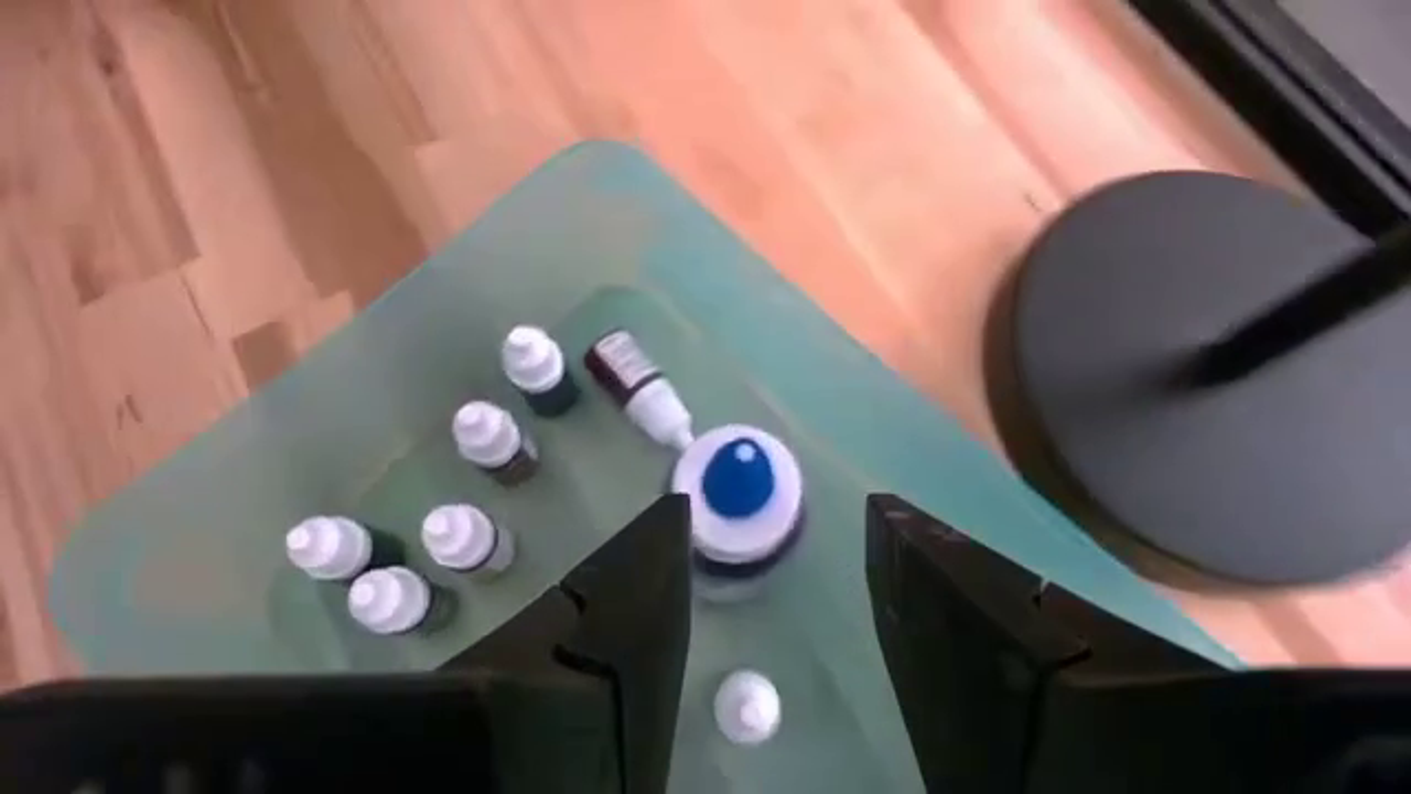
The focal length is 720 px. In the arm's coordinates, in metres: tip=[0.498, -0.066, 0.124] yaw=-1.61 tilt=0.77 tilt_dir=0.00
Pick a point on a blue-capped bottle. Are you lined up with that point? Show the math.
Blue-capped bottle: pixel (735, 490)
Going straight down, the gripper lands at: (766, 622)
Offset right in the picture: about -0.009 m
Offset up in the picture: about 0.014 m
Picture right, in the arm's axes = (cos(yaw), sin(yaw)) = (cos(-1.61), sin(-1.61)) = (-0.039, -0.999)
Picture up, in the arm's axes = (-sin(yaw), cos(yaw)) = (0.999, -0.039)
Move = offset right * picture right + offset up * picture up = -0.009 * (-0.039, -0.999) + 0.014 * (0.999, -0.039) = (0.014, 0.008) m
Target = tip + move = (0.498, -0.066) + (0.014, 0.008) = (0.512, -0.058) m
Distance to move = sqrt(0.014^2 + 0.008^2) = 0.016 m
Lined up (within 0.02 m)? 0.016 < 0.02, so yes
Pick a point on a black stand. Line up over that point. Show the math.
Black stand: pixel (1213, 378)
Going straight down, the gripper lands at: (766, 622)
Offset right in the picture: about 0.147 m
Offset up in the picture: about 0.074 m
Picture right, in the arm's axes = (cos(yaw), sin(yaw)) = (cos(-1.61), sin(-1.61)) = (-0.039, -0.999)
Picture up, in the arm's axes = (-sin(yaw), cos(yaw)) = (0.999, -0.039)
Move = offset right * picture right + offset up * picture up = 0.147 * (-0.039, -0.999) + 0.074 * (0.999, -0.039) = (0.068, -0.150) m
Target = tip + move = (0.498, -0.066) + (0.068, -0.150) = (0.566, -0.216) m
Distance to move = sqrt(0.068^2 + (-0.150)^2) = 0.165 m
Lined up already (within 0.02 m)? 0.165 >= 0.02, so no
